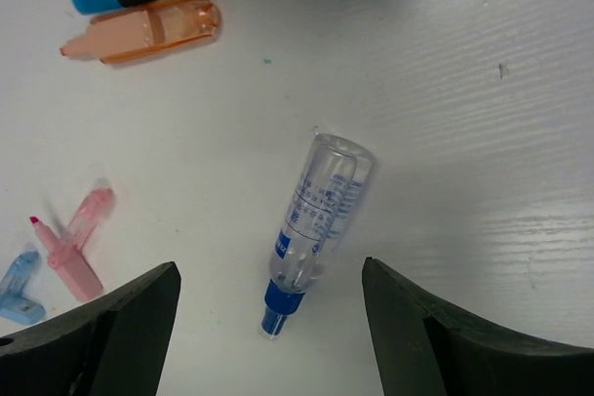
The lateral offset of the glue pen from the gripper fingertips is 22 millimetres to the right.
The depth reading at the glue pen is 195 millimetres.
